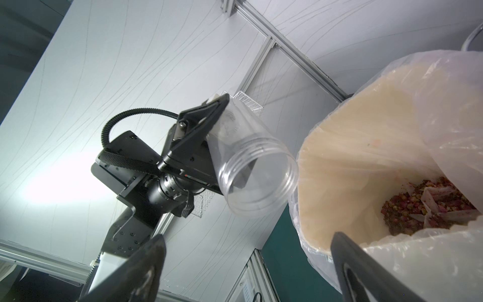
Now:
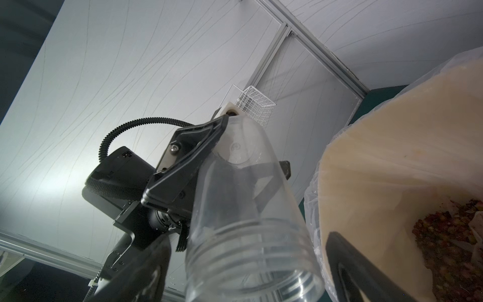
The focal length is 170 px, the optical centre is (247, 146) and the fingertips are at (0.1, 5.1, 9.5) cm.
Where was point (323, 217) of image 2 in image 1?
[301, 194]
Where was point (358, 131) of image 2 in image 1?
[329, 125]
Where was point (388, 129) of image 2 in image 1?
[352, 123]
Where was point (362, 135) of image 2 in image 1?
[332, 128]
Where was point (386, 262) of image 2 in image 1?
[354, 230]
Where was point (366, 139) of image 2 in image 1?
[336, 131]
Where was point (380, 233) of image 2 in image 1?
[350, 208]
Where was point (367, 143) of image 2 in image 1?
[337, 135]
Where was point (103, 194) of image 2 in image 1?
[116, 164]
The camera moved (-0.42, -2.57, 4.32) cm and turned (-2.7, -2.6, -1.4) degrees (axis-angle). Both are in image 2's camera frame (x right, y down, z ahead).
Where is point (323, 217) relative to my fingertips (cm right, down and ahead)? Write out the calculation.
Same point in image 1: (301, 194)
Lens distortion: small
Without the rotation = (301, 194) rotated by (2.7, 2.6, 1.4) degrees = (308, 188)
Disparity in y = 188 - 217 = -29 px
Pixels from centre = 188 - 146 = 42 px
Depth = (focal length * move down - pixels from centre * move ahead) / disparity = (170 * (-2.57) - 42 * 4.32) / (-29) = (-436.9 - 181.44) / (-29) = -618.34 / (-29) = 21.3 cm
Right of the camera ~ 9.6 cm
Down from the camera ~ 8.3 cm
Offset = (right, down, depth) - fingertips = (9.6, 8.3, 21.3) - (0.1, 5.1, 9.5) = (9.5, 3.2, 11.8) cm
Between the fingers? no
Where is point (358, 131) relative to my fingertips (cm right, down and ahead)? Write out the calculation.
Same point in image 1: (329, 125)
Lens distortion: small
Without the rotation = (329, 125) rotated by (2.7, 2.6, 1.4) degrees = (340, 118)
Disparity in x = 340 - 358 = -18 px
Pixels from centre = 340 - 247 = 93 px
Depth = (focal length * move right - pixels from centre * move ahead) / disparity = (170 * (-0.42) - 93 * 4.32) / (-18) = (-71.4 - 401.76) / (-18) = -473.16 / (-18) = 26.3 cm
Right of the camera ~ 17.2 cm
Down from the camera ~ -2.1 cm
Offset = (right, down, depth) - fingertips = (17.2, -2.1, 26.3) - (0.1, 5.1, 9.5) = (17.1, -7.2, 16.8) cm
Between the fingers? no
